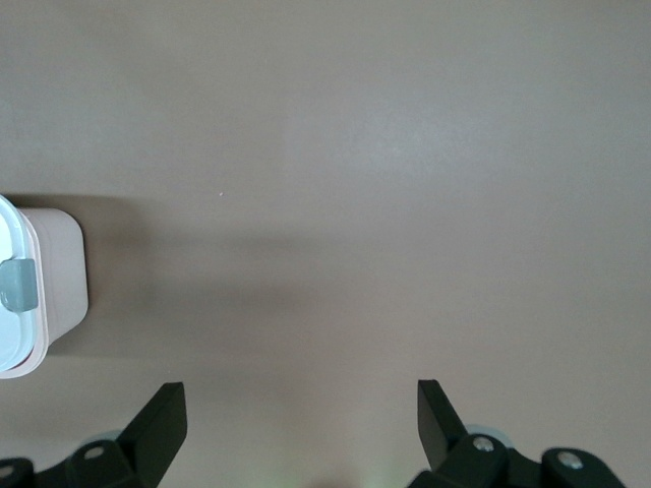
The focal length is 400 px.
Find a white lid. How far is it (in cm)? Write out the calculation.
Location: (18, 295)
Endpoints: (18, 211), (18, 364)
Size in pixels = 364 - 211 = 153 px
Physical size: about 19.6 cm
Distance from the camera = focal length * physical size / size in pixels = 400 * 19.6 / 153 = 51.2 cm
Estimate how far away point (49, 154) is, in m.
0.608
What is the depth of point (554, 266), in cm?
60.9
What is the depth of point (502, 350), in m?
0.636
